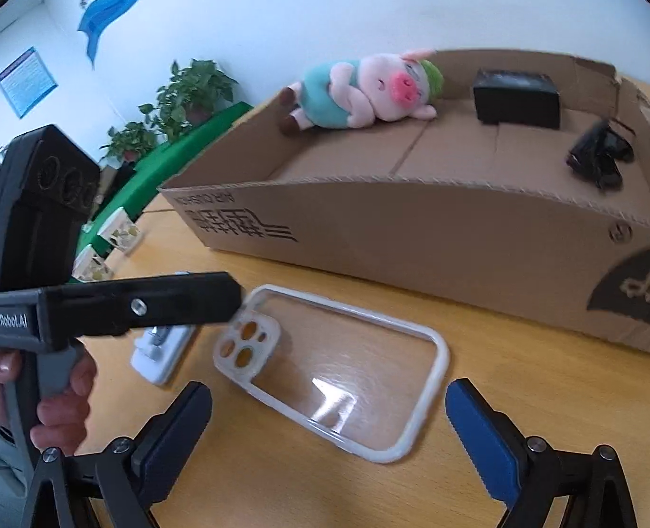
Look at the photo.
point column 243, row 217 → point column 487, row 479 length (mm)	202
point column 223, row 402 → point column 470, row 294 length (mm)	167
point column 322, row 52 → point column 303, row 101 length (mm)	748
deeper of point column 500, row 388 and point column 487, row 479	point column 500, row 388
